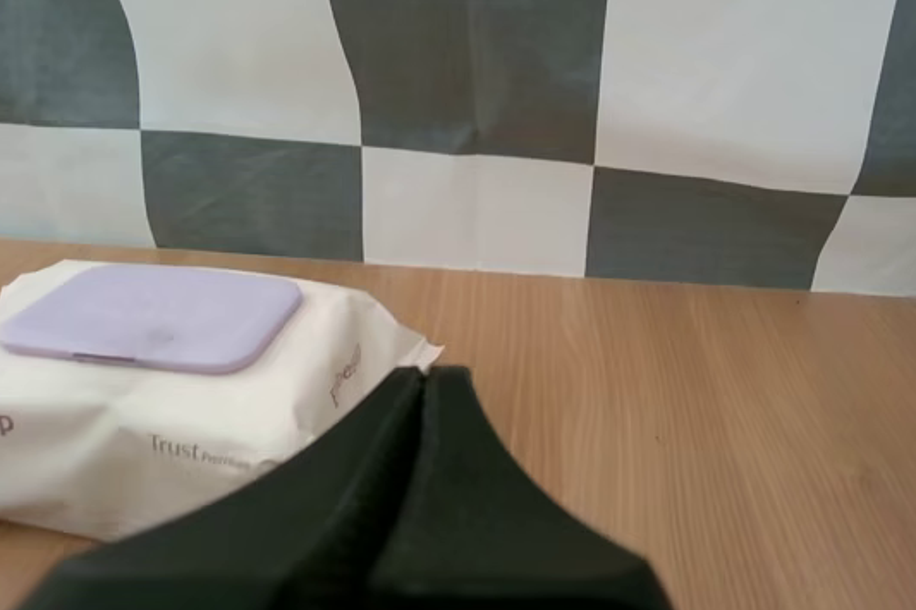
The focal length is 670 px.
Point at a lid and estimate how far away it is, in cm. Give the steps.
Location: (150, 317)
Edge pixels: (35, 303), (281, 330)
Size in the image = √((281 − 35)² + (330 − 303)²) = 247 px
Actual size ≈ 10.9 cm
Distance = focal length × actual size ÷ size in the image = 670 × 10.9 ÷ 247 = 29.6 cm
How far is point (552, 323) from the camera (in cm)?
39.7
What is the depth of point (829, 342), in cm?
36.7
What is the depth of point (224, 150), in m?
0.459
